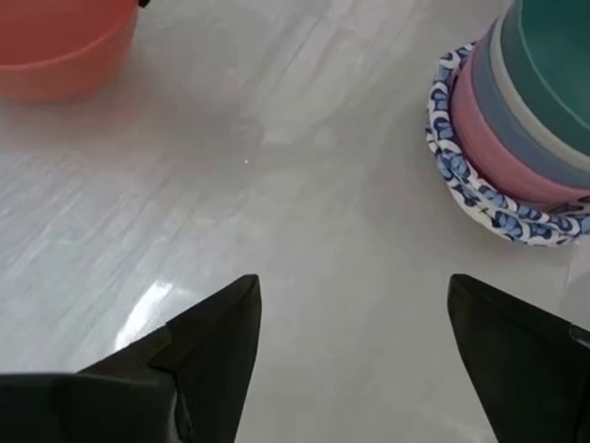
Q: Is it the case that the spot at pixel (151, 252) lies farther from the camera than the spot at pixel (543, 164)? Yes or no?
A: Yes.
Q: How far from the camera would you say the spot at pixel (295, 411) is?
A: 0.236 metres.
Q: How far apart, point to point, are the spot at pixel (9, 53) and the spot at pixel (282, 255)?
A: 0.226 metres.
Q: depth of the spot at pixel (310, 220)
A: 0.281 metres.
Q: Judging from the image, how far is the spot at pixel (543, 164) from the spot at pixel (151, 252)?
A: 0.237 metres.
